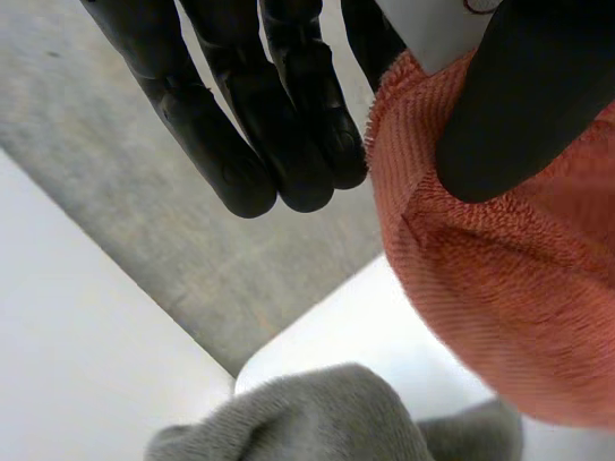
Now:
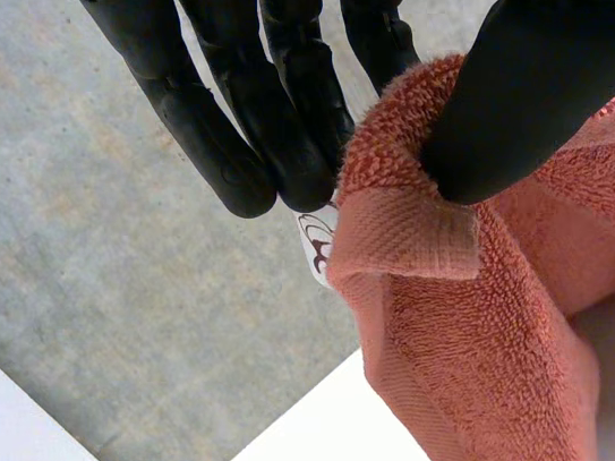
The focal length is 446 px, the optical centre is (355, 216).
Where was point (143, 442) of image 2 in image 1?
[207, 304]
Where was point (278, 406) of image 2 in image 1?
[331, 280]
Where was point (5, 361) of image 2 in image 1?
[83, 221]
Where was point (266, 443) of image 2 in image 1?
[320, 312]
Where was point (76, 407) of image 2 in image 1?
[146, 267]
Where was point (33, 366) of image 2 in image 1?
[107, 227]
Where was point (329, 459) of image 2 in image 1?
[380, 324]
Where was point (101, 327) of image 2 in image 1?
[164, 194]
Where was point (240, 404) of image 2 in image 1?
[296, 276]
